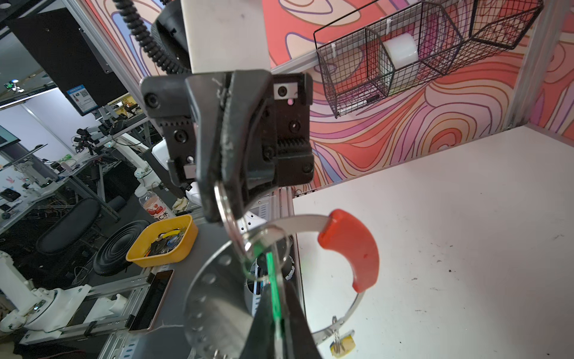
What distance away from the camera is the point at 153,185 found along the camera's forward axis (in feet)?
3.780

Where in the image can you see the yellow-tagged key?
(343, 343)

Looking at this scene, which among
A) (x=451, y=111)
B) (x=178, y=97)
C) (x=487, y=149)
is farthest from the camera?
(x=451, y=111)

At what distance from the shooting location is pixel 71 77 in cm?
58.2

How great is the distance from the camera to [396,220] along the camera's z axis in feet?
1.706

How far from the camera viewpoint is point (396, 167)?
65.3 cm

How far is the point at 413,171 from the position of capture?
2.018 ft

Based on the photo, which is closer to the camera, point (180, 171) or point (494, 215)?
point (180, 171)

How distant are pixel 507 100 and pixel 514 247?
46.9 cm

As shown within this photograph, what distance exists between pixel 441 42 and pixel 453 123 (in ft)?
0.859

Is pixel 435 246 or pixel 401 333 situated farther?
pixel 435 246

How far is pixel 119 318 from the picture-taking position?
595 millimetres

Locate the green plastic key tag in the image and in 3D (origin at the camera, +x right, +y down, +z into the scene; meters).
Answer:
(273, 280), at (0.000, 0.036, 0.077)

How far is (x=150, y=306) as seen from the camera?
1.958 ft

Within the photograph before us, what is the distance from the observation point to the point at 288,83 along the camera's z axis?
0.430 ft

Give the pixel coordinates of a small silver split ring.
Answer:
(226, 214)

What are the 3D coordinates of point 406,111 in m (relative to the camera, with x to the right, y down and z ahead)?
(0.411, -0.198, 0.626)

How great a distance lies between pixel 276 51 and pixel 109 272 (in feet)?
4.117

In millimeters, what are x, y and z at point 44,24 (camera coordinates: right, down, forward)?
(-582, -369, 509)

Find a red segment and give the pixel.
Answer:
[355,247]

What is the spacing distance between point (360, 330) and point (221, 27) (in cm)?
48.7
